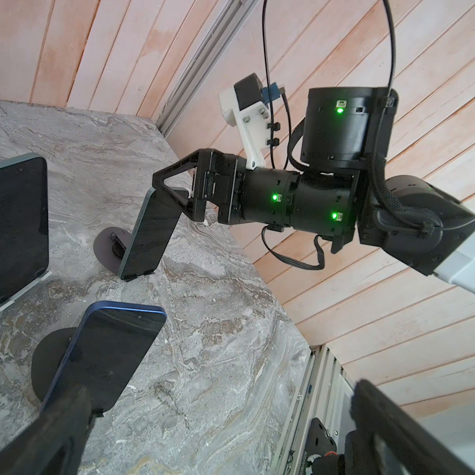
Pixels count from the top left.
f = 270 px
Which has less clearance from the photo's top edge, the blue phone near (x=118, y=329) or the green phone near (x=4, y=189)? the green phone
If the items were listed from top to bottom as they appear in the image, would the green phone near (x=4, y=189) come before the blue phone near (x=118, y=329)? yes
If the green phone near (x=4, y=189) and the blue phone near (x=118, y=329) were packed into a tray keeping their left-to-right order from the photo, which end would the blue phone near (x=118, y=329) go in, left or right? right
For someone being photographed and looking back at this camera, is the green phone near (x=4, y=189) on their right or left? right
